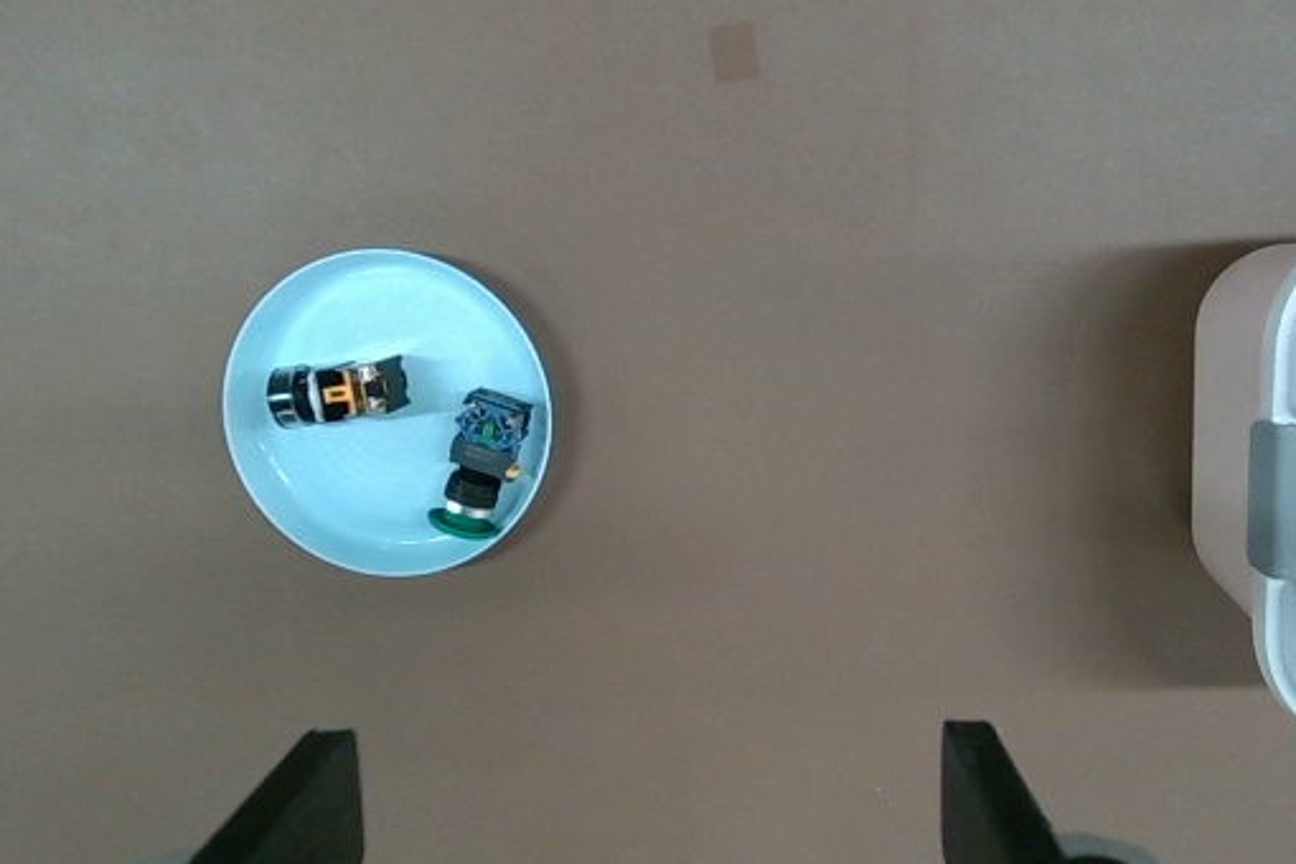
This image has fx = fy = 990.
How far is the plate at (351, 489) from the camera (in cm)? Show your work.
Real size ≈ 18.4 cm
Edges: (224, 412), (550, 412)
Apparent size = 550 - 224 = 326 px
Distance from the camera = focal length * real size / apparent size = 990 * 18.4 / 326 = 55.9 cm
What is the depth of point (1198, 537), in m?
0.538
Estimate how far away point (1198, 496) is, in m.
0.536
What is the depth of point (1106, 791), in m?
0.581
